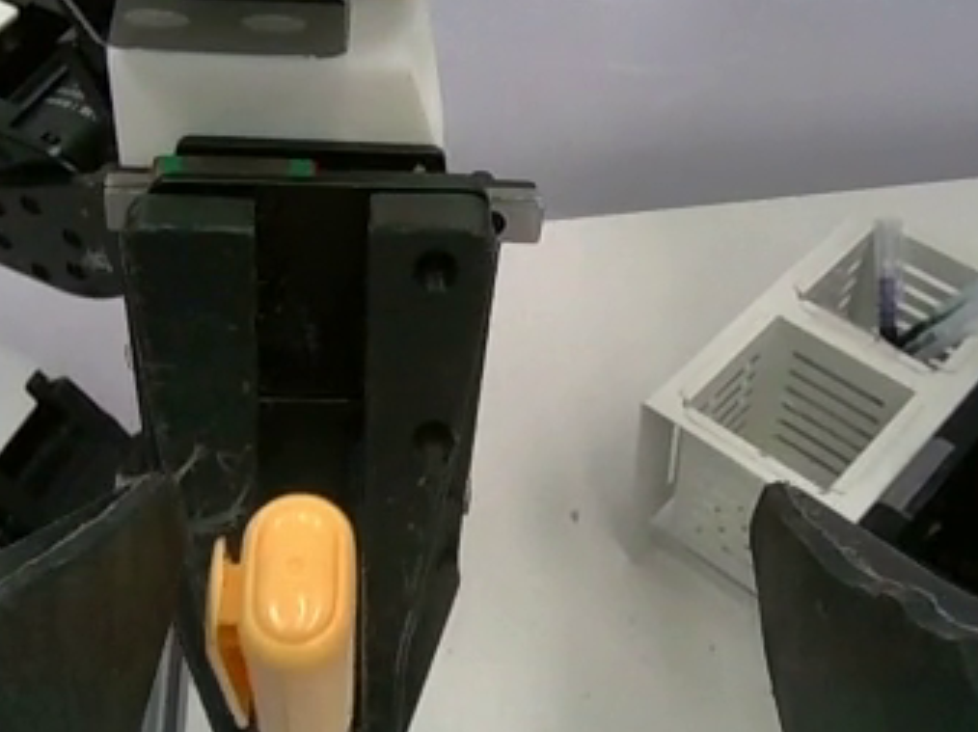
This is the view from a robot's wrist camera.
**Question:** How far off are the gripper fingertips from the yellow cap?
**Answer:** Approximately 27 mm

